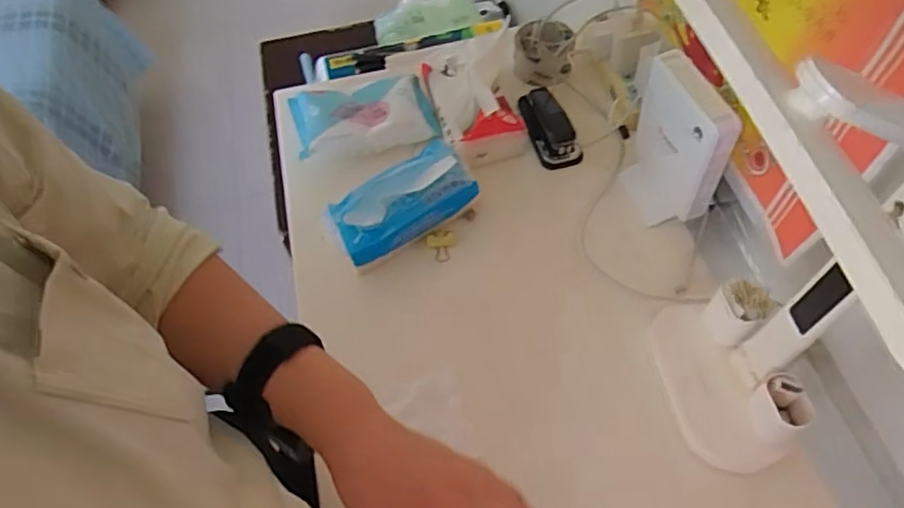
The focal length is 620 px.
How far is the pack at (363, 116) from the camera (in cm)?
79.5
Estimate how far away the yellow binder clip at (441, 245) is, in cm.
70.8
